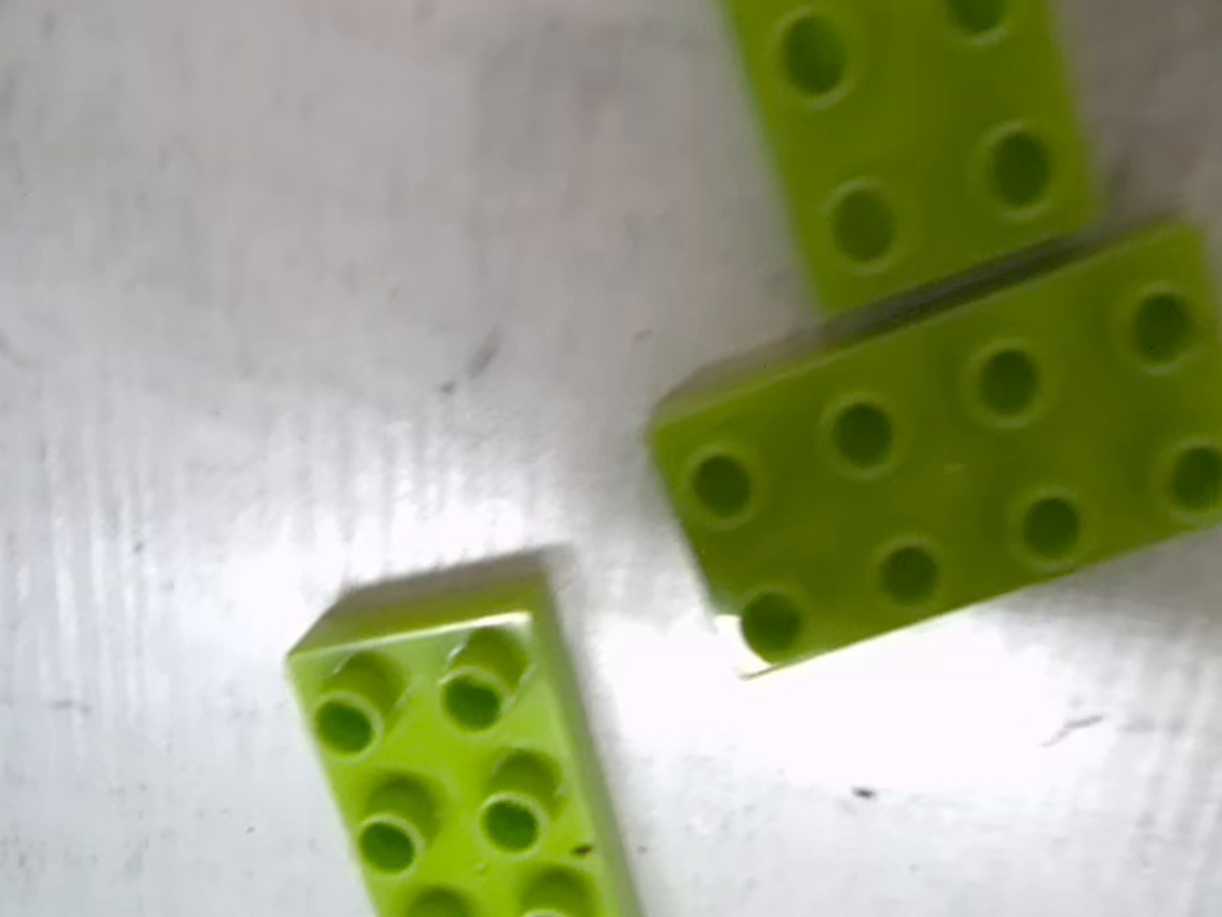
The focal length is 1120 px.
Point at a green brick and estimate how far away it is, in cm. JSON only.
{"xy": [935, 465], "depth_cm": 12.1}
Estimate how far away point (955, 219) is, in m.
0.11
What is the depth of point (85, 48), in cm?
12.2
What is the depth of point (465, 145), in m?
0.12
